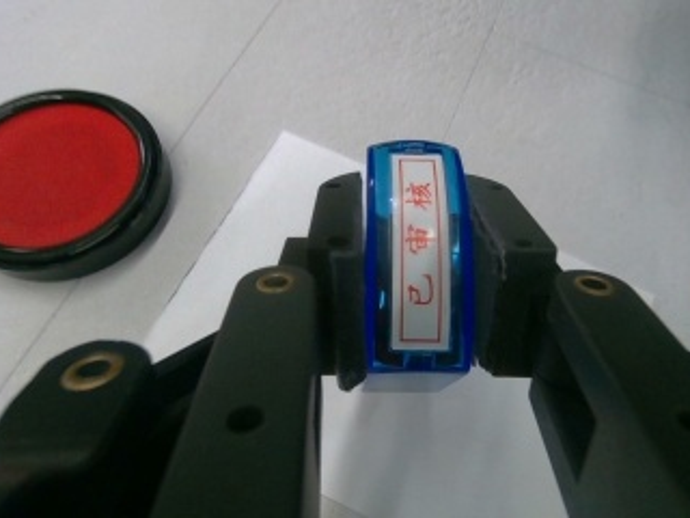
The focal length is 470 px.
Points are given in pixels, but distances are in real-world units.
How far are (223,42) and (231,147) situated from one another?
5.4 cm

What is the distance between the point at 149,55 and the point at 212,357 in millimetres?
176

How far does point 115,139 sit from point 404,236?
0.120 metres

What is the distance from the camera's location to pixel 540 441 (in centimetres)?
14.0

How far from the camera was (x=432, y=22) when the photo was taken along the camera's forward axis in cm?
20.8

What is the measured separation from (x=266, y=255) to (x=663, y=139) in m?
0.169

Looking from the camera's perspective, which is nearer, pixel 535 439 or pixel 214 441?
pixel 214 441

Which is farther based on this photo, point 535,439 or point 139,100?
point 139,100

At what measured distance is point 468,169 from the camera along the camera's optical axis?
178 mm

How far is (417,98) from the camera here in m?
0.191

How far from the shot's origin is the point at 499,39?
0.205m

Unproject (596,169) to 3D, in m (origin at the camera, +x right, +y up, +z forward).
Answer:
(0.100, 0.036, 0.180)

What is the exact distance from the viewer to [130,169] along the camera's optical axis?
0.161 m

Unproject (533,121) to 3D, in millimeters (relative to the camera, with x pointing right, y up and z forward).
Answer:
(78, 57, 188)

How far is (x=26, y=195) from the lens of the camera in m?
0.158

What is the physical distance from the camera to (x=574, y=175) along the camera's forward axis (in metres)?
0.178

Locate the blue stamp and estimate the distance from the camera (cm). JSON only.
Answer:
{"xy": [419, 264], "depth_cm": 9.5}
